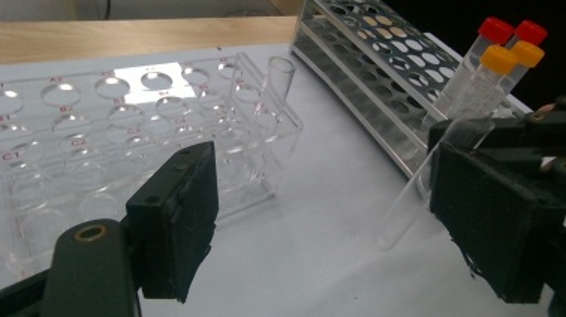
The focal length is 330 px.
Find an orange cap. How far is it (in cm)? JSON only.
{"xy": [500, 60], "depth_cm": 21.1}
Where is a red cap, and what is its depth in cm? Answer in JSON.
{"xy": [496, 30], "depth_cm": 23.2}
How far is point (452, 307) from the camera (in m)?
0.225
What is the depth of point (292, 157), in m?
0.279
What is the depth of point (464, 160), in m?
0.086
